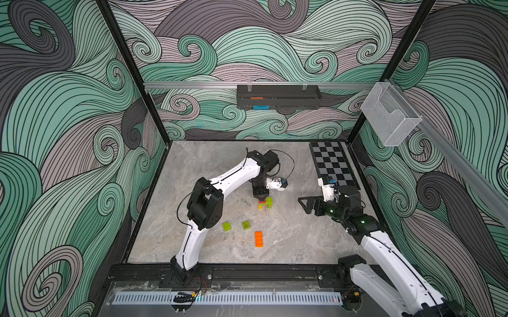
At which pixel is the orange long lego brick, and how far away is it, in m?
(259, 237), 0.849 m
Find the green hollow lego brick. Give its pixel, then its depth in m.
(246, 225), 0.870 m
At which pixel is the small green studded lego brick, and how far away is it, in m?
(226, 226), 0.868 m
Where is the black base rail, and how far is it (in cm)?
(326, 276), 74.1 cm
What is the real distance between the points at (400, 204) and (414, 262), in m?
0.232
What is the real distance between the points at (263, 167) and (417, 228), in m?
0.696
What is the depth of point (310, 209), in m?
0.718
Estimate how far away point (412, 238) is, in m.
0.804
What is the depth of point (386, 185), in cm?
95.7
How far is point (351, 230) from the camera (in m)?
0.570
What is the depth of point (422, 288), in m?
0.421
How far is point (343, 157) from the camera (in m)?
1.097
